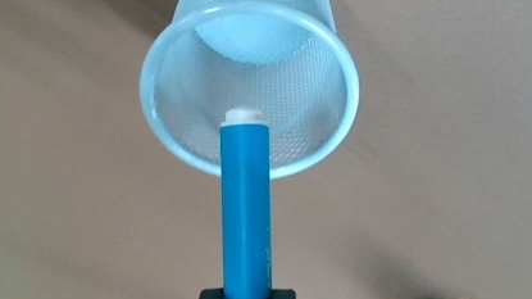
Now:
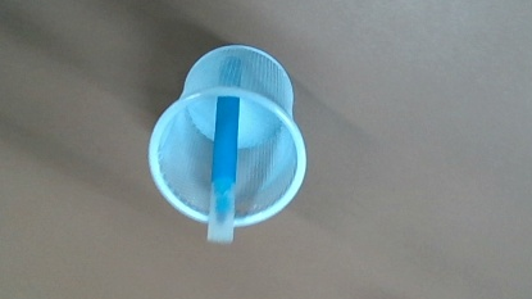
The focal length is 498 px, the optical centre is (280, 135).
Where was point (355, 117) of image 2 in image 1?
[397, 50]
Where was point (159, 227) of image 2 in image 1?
[127, 141]
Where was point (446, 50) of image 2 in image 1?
out of view
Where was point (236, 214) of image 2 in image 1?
hidden
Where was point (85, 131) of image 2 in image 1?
[40, 10]
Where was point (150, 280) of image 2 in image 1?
[108, 196]
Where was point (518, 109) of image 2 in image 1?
out of view
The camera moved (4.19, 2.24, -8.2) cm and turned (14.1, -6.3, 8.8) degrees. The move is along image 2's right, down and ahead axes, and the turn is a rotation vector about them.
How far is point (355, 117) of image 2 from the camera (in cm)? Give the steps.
In image 1: (397, 50)
Lens distortion: small
Without the rotation = (397, 50) rotated by (-14.1, 6.3, -8.8) degrees = (449, 151)
Parallax in x = 449 − 355 = 94 px
Pixels from centre = 449 − 280 = 169 px
Depth = (focal length × move right − pixels from centre × move ahead) / parallax = (498 × 4.19 − 169 × (-8.2)) / 94 = (2086.62 − (-1385.8)) / 94 = 3472.42 / 94 = 36.9 cm
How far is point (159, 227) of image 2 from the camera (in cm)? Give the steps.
In image 1: (127, 141)
Lens distortion: small
Without the rotation = (127, 141) rotated by (-14.1, 6.3, -8.8) degrees = (193, 284)
Parallax in y = 284 − 227 = 57 px
Pixels from centre = 284 − 135 = 149 px
Depth = (focal length × move down − pixels from centre × move ahead) / parallax = (498 × 2.24 − 149 × (-8.2)) / 57 = (1115.52 − (-1221.8)) / 57 = 2337.32 / 57 = 41.0 cm
